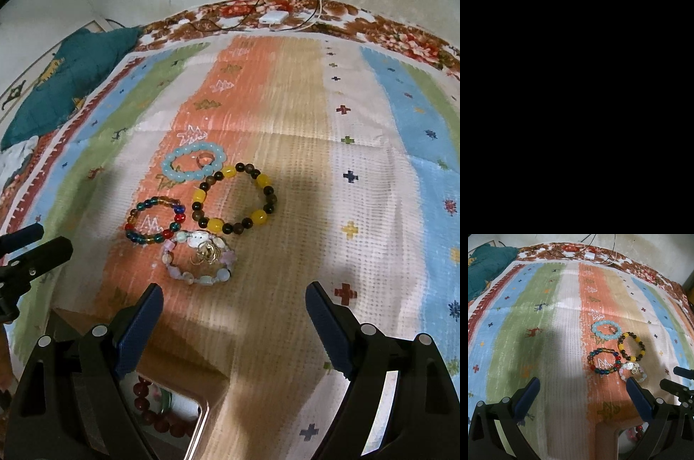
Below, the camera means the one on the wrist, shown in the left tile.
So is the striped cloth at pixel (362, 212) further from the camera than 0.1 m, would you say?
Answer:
yes
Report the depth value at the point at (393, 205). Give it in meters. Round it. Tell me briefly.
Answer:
Roughly 0.17 m.
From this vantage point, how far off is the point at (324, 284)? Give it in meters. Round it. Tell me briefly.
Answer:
It's roughly 0.16 m from the lens.
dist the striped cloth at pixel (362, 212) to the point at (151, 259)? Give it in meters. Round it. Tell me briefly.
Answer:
Roughly 0.20 m in a straight line.
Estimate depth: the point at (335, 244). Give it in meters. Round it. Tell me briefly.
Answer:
It's 0.17 m away.
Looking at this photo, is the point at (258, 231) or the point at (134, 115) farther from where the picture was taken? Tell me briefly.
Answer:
It would be the point at (134, 115).
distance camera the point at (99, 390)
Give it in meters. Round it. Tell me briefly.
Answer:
The depth is 0.04 m.
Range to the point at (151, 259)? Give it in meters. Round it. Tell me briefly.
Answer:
The depth is 0.20 m.
